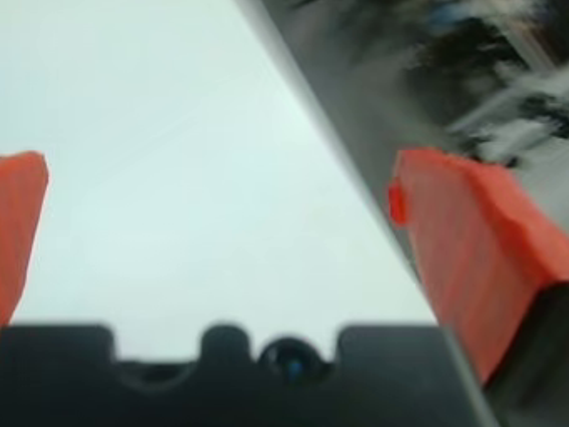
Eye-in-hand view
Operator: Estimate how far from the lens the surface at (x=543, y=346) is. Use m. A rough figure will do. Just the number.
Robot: 0.08
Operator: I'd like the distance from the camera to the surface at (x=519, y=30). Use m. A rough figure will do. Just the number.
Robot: 3.29
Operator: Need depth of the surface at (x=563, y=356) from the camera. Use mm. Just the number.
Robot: 80
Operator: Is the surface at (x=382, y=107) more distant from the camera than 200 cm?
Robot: Yes.
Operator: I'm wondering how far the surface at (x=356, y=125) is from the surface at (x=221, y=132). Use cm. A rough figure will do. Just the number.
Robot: 239
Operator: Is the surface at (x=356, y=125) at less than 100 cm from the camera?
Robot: No.
